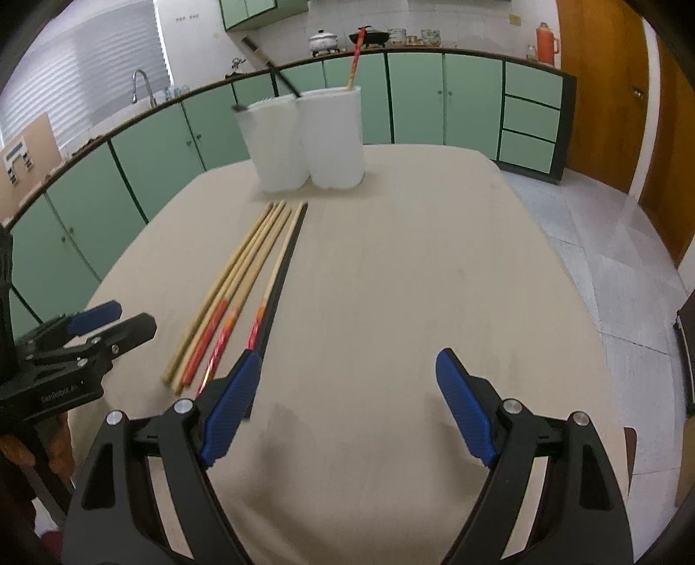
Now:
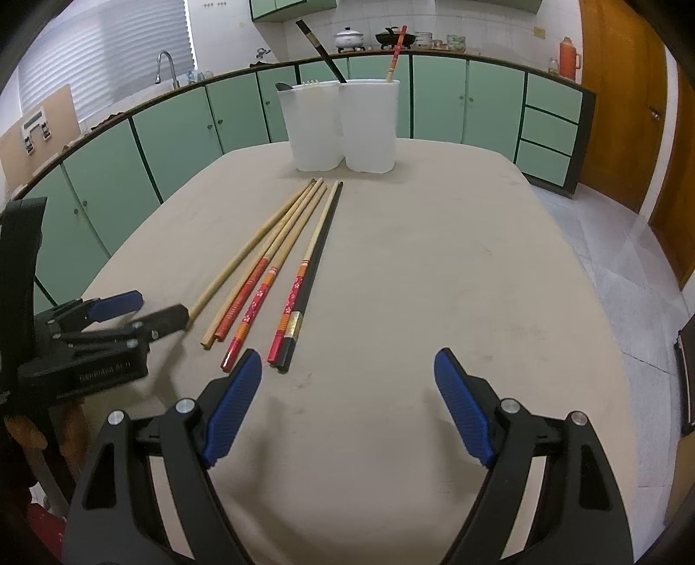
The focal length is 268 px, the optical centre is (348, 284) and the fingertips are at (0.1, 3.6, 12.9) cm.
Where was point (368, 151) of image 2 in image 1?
[334, 165]
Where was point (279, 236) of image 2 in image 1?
[239, 272]
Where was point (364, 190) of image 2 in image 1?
[330, 210]
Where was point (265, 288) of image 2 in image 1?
[225, 334]
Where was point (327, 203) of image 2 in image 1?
[290, 229]
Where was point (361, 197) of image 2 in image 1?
[326, 218]
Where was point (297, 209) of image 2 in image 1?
[258, 239]
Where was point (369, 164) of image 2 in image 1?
[336, 180]
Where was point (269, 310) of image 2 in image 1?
[231, 354]
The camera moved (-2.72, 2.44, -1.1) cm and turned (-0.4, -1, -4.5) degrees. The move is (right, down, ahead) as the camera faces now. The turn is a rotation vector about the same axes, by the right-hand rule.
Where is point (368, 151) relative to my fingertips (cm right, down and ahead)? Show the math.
Same point in image 1: (334, 165)
Lens distortion: too large to triangulate
Depth ≈ 30.4 cm
Right of the camera ≈ 2.4 cm
Down from the camera ≈ -16.7 cm
Offset = (right, down, depth) - fingertips = (2.4, -16.7, 30.4) - (0.1, 3.6, 12.9) = (2.3, -20.3, 17.5) cm
Would closing now pinch that exact spot? no
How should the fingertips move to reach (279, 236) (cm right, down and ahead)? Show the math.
Same point in image 1: (239, 272)
Lens distortion: too large to triangulate
Depth ≈ 23.8 cm
Right of the camera ≈ -6.4 cm
Down from the camera ≈ -4.5 cm
Offset = (right, down, depth) - fingertips = (-6.4, -4.5, 23.8) - (0.1, 3.6, 12.9) = (-6.5, -8.1, 10.9) cm
Would closing now pinch that exact spot? no
